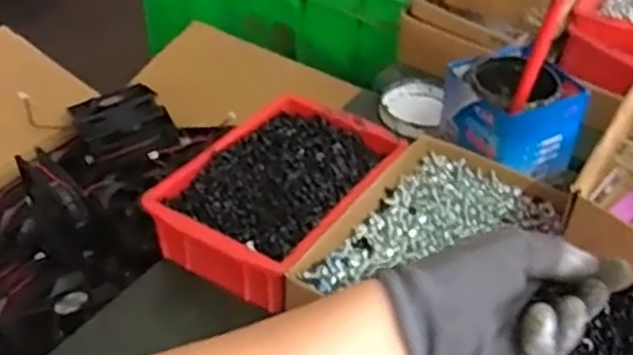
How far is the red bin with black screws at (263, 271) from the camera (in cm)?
62.9
